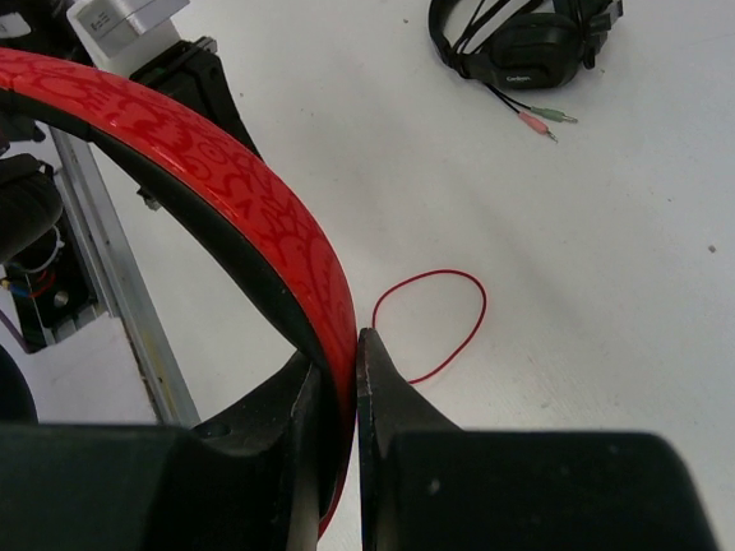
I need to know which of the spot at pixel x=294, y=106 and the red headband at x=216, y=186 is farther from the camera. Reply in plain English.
I'd go with the spot at pixel x=294, y=106.

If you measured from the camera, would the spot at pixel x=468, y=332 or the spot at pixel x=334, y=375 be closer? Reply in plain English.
The spot at pixel x=334, y=375 is in front.

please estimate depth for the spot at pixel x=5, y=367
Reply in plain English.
Somewhere near 17.1 centimeters.

